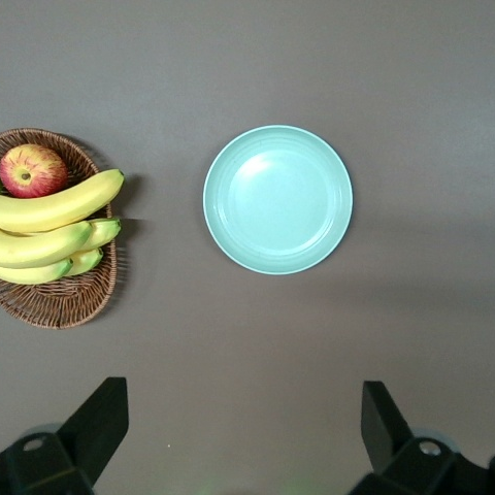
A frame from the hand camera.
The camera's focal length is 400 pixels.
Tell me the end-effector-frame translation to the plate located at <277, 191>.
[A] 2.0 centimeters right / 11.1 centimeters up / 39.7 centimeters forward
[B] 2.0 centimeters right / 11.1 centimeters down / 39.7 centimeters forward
A
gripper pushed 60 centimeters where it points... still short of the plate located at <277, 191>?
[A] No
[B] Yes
A
